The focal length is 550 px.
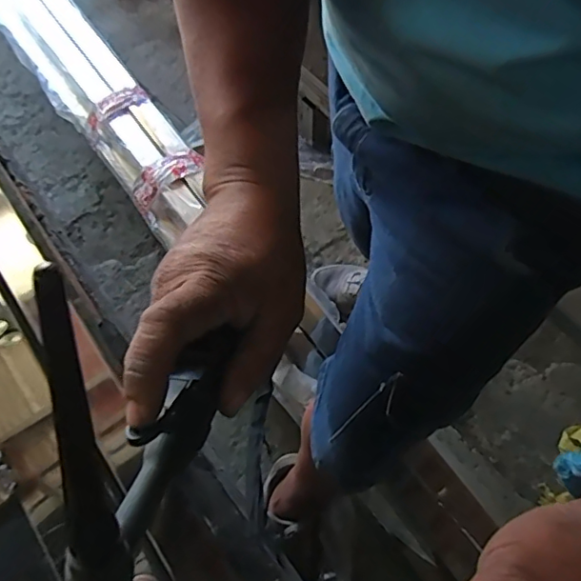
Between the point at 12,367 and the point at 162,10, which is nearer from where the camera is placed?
the point at 12,367

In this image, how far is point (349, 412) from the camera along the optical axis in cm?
53.7

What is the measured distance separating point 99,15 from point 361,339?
1.388 m

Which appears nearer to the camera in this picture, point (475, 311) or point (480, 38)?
point (480, 38)

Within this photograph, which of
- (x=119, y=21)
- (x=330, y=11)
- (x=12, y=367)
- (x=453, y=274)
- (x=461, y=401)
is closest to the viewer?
(x=12, y=367)

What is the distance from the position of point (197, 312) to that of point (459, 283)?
25.5 cm

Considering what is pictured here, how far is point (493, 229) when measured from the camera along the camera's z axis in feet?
1.369

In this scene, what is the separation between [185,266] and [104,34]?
4.742ft

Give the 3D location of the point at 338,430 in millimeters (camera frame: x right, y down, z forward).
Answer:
(49, 141, 553)

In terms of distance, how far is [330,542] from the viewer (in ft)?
2.708

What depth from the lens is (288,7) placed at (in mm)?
331

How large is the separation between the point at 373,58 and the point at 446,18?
8.0cm

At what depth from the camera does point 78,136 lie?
1353 millimetres

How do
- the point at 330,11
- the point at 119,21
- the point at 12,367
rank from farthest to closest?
the point at 119,21 → the point at 330,11 → the point at 12,367

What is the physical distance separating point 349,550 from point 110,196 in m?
0.923

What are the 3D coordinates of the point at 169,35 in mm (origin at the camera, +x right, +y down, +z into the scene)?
(-326, -686, 1522)

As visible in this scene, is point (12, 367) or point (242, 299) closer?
point (242, 299)

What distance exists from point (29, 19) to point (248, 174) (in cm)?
129.1

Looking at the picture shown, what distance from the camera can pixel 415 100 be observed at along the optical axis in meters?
0.344

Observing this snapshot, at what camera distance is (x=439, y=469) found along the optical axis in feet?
3.144

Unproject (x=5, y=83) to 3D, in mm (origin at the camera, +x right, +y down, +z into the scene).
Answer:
(-725, -526, 1443)

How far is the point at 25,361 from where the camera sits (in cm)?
30.2

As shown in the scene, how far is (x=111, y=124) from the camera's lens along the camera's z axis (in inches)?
45.09
